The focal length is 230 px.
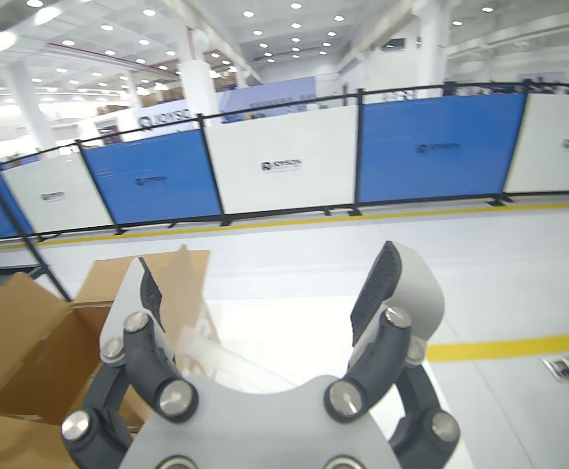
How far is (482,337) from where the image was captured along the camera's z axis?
1.129m

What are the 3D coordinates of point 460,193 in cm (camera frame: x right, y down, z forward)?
(179.2, -40.5, 234.4)

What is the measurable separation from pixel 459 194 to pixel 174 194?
118.12 inches

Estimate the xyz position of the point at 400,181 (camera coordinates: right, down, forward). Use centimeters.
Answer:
(117.0, -51.1, 233.8)

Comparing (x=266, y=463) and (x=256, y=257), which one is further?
(x=256, y=257)

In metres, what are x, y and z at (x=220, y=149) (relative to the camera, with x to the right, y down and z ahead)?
(-0.657, -0.830, 2.260)

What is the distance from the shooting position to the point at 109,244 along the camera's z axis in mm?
2306

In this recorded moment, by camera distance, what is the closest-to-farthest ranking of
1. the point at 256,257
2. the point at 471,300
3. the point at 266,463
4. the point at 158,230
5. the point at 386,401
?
the point at 266,463 → the point at 386,401 → the point at 471,300 → the point at 256,257 → the point at 158,230

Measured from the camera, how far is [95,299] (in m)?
0.436

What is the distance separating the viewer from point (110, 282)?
462mm

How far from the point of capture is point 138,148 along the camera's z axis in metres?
2.204

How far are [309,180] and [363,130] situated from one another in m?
0.692

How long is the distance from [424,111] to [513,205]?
139.5 centimetres

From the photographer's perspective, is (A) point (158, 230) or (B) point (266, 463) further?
(A) point (158, 230)

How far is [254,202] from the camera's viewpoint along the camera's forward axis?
251.0 cm

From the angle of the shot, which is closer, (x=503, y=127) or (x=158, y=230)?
(x=503, y=127)

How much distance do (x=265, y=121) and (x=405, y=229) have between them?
164.7 cm

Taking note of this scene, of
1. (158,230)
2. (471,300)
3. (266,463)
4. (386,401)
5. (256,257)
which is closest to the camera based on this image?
(266,463)

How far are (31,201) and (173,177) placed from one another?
6.154ft

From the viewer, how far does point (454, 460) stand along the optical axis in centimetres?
30.8

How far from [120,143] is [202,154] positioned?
85.4 centimetres

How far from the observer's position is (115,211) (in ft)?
8.230

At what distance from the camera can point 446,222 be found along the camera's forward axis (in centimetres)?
212.4
